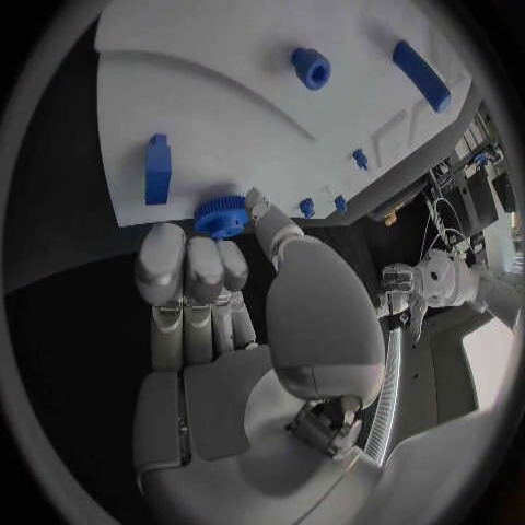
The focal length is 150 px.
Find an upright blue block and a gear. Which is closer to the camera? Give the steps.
Upright blue block: at (159, 170), depth ~ 5.4 cm
Gear: at (222, 214), depth ~ 13.3 cm
Compare the depths: 5.4 < 13.3
Answer: upright blue block
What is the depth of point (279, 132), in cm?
9.2
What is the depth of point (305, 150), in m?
0.115
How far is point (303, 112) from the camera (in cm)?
6.9
